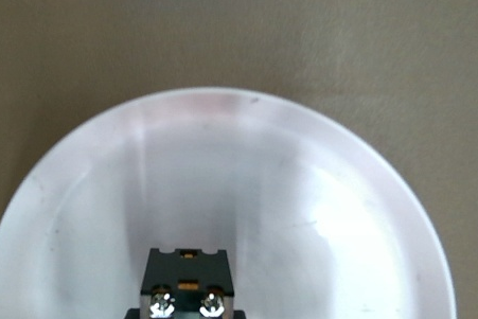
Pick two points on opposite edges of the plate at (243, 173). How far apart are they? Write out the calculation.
Real size ≈ 17.4 cm
Opposite edges: (4, 215), (449, 273)
Apparent size = √((449 − 4)² + (273 − 215)²) = 449 px
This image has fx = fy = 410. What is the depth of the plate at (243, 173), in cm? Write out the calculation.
Distance = focal length × real size ÷ apparent size = 410 × 17.4 ÷ 449 = 15.9 cm
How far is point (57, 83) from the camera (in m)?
0.175
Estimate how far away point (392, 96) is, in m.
0.162
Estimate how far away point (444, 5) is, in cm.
15.6
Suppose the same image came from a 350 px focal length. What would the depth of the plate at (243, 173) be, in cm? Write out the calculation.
Distance = focal length × real size ÷ apparent size = 350 × 17.4 ÷ 449 = 13.6 cm
